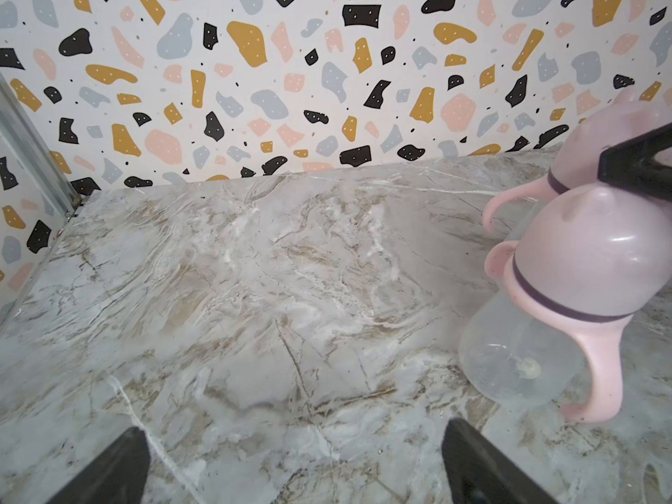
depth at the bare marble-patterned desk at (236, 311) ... 0.34 m
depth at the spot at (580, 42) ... 0.53 m
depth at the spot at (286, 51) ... 0.45 m
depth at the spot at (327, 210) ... 0.47 m
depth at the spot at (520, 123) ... 0.60 m
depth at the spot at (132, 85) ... 0.43 m
